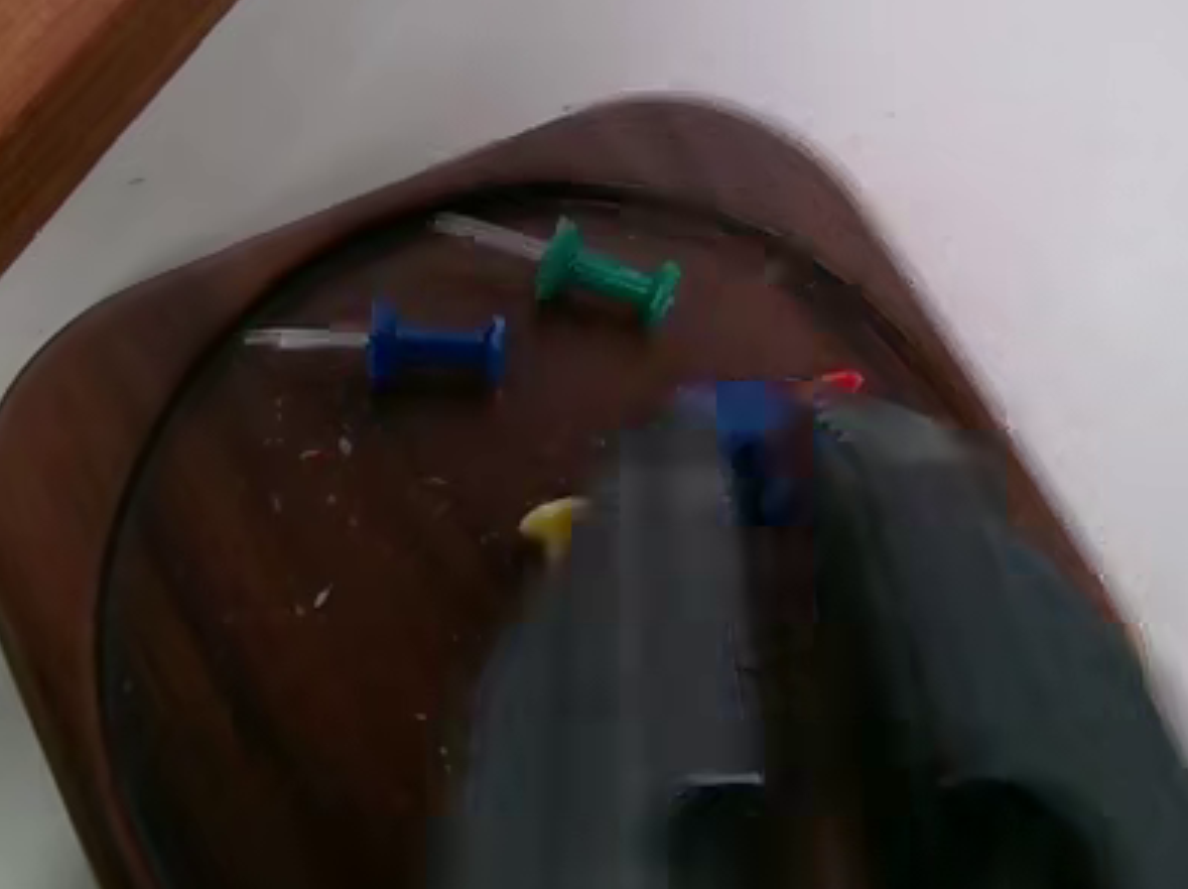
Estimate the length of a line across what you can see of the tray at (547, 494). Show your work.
Actual size ~ 9.8 cm
Edge pixels: (71, 812), (894, 263)
Apparent size = sqrt((894 - 71)**2 + (812 - 263)**2) = 989 px
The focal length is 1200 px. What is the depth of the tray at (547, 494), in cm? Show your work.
Distance from the camera = focal length * actual size / apparent size = 1200 * 9.8 / 989 = 11.9 cm
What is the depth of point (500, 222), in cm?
12.8
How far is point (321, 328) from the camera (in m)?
0.121
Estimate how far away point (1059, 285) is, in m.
0.142
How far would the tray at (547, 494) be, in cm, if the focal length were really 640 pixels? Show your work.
Distance from the camera = focal length * actual size / apparent size = 640 * 9.8 / 989 = 6.3 cm
